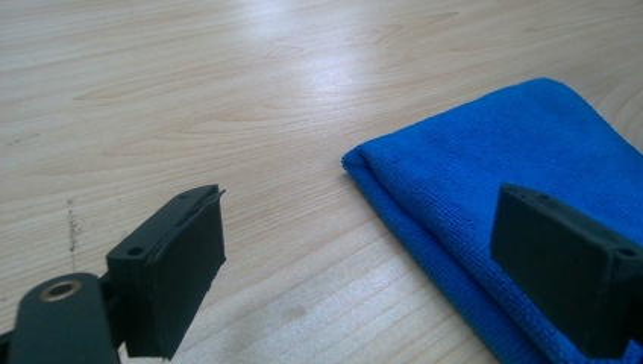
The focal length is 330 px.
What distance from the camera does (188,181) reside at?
170 millimetres

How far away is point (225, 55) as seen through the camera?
24.2 cm

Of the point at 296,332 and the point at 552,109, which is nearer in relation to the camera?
the point at 296,332

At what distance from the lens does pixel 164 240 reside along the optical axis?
66 millimetres

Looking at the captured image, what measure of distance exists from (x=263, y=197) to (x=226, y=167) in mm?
29

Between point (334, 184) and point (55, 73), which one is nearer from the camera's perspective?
point (334, 184)

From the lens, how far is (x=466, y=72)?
25.4 cm

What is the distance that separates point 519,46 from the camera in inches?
11.27

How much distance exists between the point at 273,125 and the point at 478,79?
162 millimetres

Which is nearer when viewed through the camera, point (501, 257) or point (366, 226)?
point (501, 257)

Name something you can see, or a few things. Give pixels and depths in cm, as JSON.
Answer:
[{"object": "blue cloth", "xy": [516, 146], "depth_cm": 17.7}]

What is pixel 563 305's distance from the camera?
0.233 ft

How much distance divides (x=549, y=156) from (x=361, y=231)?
0.365ft

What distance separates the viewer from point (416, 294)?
143mm

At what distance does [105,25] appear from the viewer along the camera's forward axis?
0.26 m

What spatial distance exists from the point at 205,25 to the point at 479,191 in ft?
0.80

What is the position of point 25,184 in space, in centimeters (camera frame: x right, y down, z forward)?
(-14.6, 0.1, 16.1)

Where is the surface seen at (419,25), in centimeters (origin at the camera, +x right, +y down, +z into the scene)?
(8.7, -14.2, 29.5)
